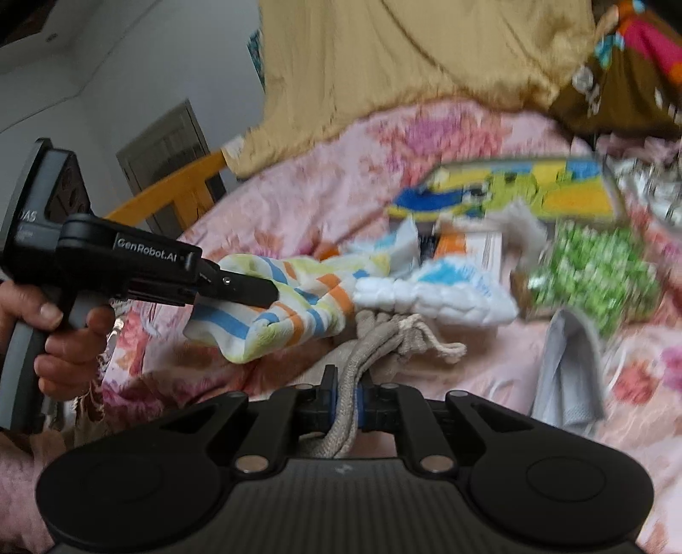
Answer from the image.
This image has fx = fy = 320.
> Is point column 288, row 32 or point column 301, row 331 the nearer one?
point column 301, row 331
> For this image, determine the depth of point column 346, row 308. Use millimeters.
222
> Please compare point column 248, row 316 and point column 478, row 434 and say which is nearer to the camera.
point column 478, row 434
